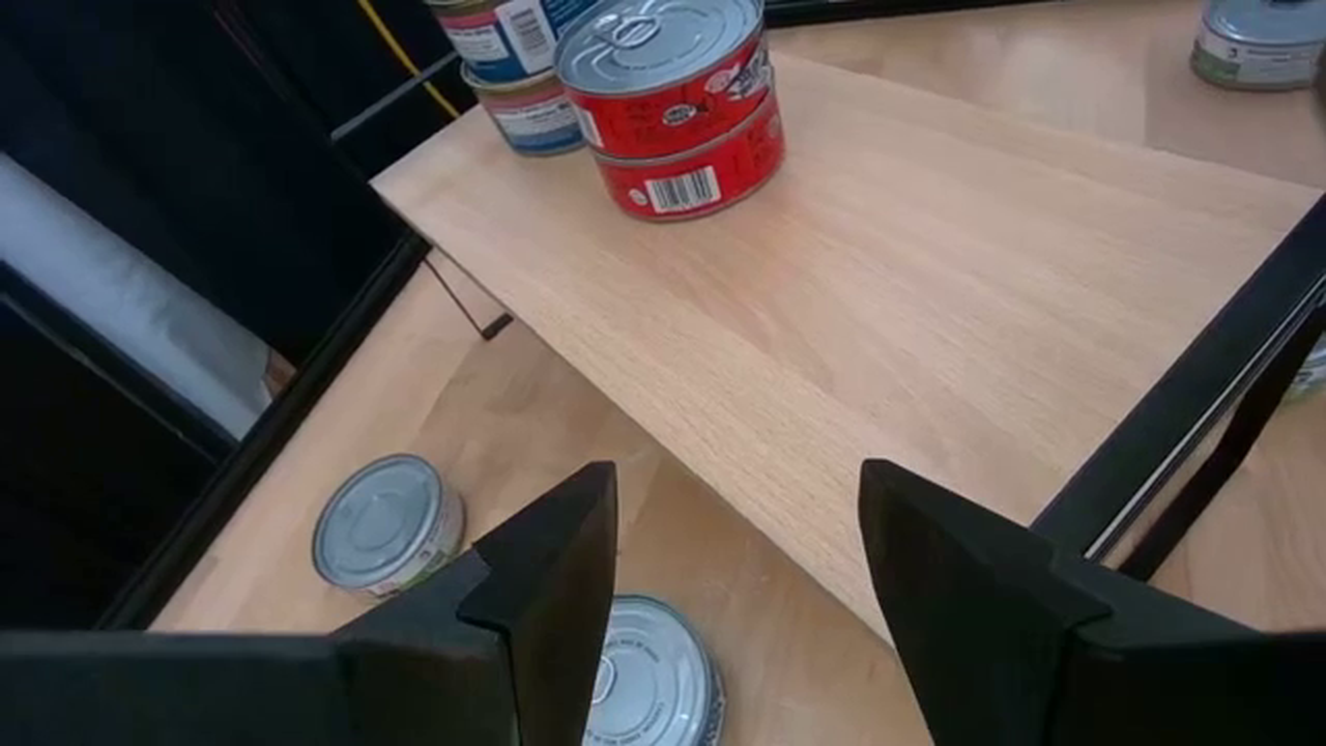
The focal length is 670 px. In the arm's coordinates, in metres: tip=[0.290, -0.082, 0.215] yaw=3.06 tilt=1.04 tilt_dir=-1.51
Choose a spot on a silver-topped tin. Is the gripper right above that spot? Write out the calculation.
Silver-topped tin: at (655, 703)
Going straight down, the gripper lands at: (787, 653)
Error right in the image ≈ -0.069 m
Error up in the image ≈ 0.019 m, after correcting for the viewing angle (in raw pixels, the point is below the landing spot)
Image right, in the arm's axes = (cos(yaw), sin(yaw)) = (cos(3.06), sin(3.06)) = (-0.997, 0.082)
Image up, in the arm's axes = (-sin(yaw), cos(yaw)) = (-0.082, -0.997)
Move = error right × image right + error up × image up = -0.069 × (-0.997, 0.082) + 0.019 × (-0.082, -0.997) = (0.067, -0.025) m
Target = tip + move = (0.290, -0.082) + (0.067, -0.025) = (0.357, -0.107) m
Length of the move = √(0.067² + (-0.025)²) = 0.072 m
Lined up (within 0.02 m)? 0.072 ≥ 0.02, so no
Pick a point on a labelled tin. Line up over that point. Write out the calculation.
Labelled tin: at (388, 529)
Going straight down, the gripper lands at: (787, 653)
Error right in the image ≈ -0.237 m
Error up in the image ≈ 0.125 m
Image right, in the arm's axes = (cos(yaw), sin(yaw)) = (cos(3.06), sin(3.06)) = (-0.997, 0.082)
Image up, in the arm's axes = (-sin(yaw), cos(yaw)) = (-0.082, -0.997)
Move = error right × image right + error up × image up = -0.237 × (-0.997, 0.082) + 0.125 × (-0.082, -0.997) = (0.226, -0.144) m
Target = tip + move = (0.290, -0.082) + (0.226, -0.144) = (0.516, -0.226) m
Length of the move = √(0.226² + (-0.144)²) = 0.268 m
Already lined up (within 0.02 m)? 0.268 ≥ 0.02, so no
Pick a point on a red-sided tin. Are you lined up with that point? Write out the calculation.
Red-sided tin: at (659, 63)
Going straight down, the gripper lands at: (787, 653)
Error right in the image ≈ -0.019 m
Error up in the image ≈ 0.197 m
Image right, in the arm's axes = (cos(yaw), sin(yaw)) = (cos(3.06), sin(3.06)) = (-0.997, 0.082)
Image up, in the arm's axes = (-sin(yaw), cos(yaw)) = (-0.082, -0.997)
Move = error right × image right + error up × image up = -0.019 × (-0.997, 0.082) + 0.197 × (-0.082, -0.997) = (0.003, -0.198) m
Target = tip + move = (0.290, -0.082) + (0.003, -0.198) = (0.293, -0.280) m
Length of the move = √(0.003² + (-0.198)²) = 0.198 m
Lined up (within 0.02 m)? 0.198 ≥ 0.02, so no
